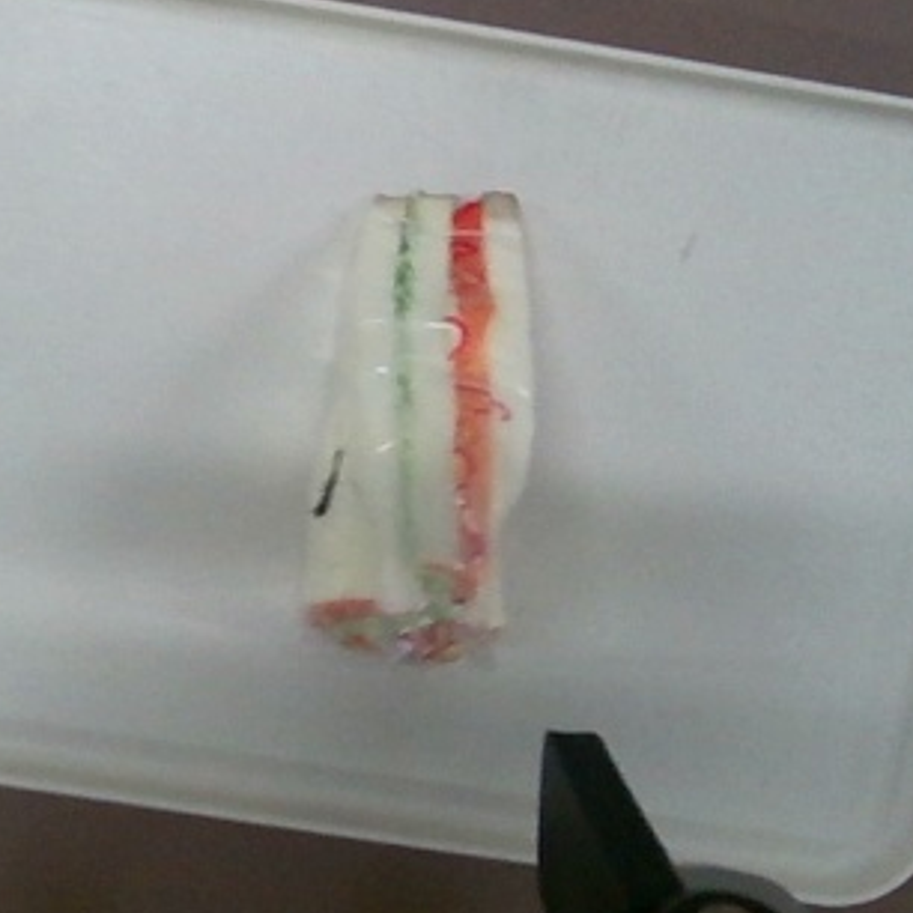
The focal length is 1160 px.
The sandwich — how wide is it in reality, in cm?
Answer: about 6.5 centimetres
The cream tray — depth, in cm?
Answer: about 36.9 centimetres
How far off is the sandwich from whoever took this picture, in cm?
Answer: about 34.3 centimetres
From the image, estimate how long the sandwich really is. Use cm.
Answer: about 14.1 centimetres
